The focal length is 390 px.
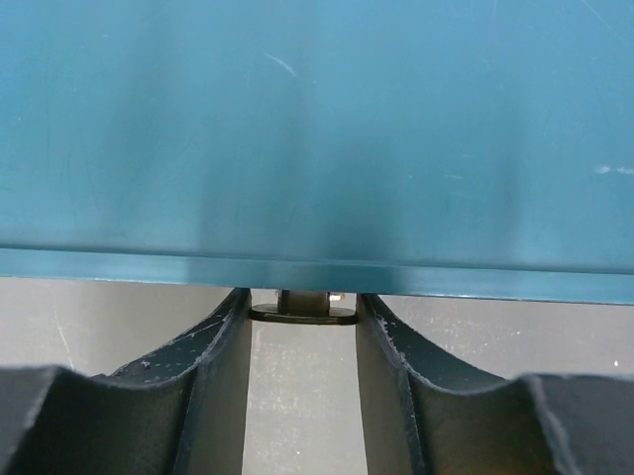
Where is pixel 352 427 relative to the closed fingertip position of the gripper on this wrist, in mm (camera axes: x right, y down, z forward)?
(27, 106, 111)

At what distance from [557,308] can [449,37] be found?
0.220 m

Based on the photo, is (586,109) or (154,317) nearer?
(586,109)

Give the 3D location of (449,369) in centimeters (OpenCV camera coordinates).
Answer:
(2.5, 2.4, 7.3)

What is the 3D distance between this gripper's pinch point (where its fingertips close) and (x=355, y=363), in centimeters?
13.3

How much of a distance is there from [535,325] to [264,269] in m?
0.228

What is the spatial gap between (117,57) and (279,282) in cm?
8.2

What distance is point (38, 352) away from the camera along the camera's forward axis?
0.268 m

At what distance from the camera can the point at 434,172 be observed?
109mm

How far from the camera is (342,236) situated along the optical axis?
109mm

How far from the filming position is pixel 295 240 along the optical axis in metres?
0.109

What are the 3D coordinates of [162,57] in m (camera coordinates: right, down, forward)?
(-0.045, -0.054, 0.113)

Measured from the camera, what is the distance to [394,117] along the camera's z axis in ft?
0.362

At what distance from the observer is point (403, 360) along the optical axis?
7.9 centimetres

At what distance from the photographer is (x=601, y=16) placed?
11.2cm

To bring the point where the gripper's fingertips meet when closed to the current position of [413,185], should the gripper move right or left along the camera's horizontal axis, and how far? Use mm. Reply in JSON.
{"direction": "right", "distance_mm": 31}

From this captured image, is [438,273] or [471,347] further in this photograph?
[471,347]

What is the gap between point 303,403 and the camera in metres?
0.262

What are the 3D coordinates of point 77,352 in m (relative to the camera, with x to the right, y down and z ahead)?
(-0.167, 0.078, 0.267)

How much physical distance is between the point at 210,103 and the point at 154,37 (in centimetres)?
2.6

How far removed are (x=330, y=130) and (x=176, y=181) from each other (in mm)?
46

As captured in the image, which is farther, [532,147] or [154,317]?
[154,317]

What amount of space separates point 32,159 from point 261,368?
193 millimetres

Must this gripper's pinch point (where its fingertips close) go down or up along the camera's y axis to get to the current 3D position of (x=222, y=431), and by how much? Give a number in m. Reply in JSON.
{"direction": "down", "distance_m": 0.019}

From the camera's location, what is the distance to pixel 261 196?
0.110 metres
